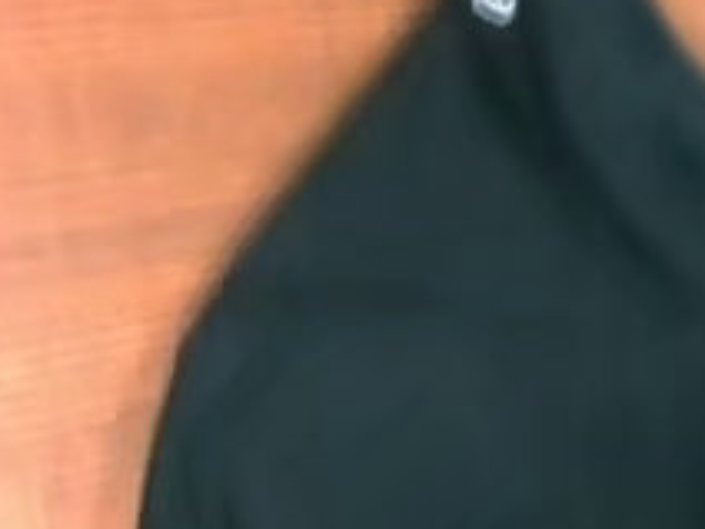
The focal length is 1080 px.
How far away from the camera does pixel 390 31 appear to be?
0.32 m

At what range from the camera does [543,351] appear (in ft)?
0.99

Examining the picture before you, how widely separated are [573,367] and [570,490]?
0.04 m

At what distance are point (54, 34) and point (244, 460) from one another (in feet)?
0.39

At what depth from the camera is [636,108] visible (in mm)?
320

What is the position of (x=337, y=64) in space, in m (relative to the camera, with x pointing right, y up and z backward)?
(-0.003, 0.055, -0.312)

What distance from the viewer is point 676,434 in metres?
0.30

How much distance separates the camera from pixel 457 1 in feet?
1.06

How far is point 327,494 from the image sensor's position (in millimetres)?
281

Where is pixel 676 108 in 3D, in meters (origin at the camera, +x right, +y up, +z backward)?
(0.099, 0.048, -0.324)

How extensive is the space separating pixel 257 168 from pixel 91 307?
0.185 feet

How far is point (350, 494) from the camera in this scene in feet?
0.93

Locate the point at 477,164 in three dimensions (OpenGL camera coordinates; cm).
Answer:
(3.7, 2.8, -31.3)

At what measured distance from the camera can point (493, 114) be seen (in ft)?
1.04

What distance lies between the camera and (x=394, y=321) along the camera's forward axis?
29.6cm

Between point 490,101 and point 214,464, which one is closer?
point 214,464

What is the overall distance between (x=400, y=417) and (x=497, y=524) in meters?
0.04

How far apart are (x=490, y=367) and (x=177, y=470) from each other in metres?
0.09

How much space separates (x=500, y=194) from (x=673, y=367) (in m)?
0.07
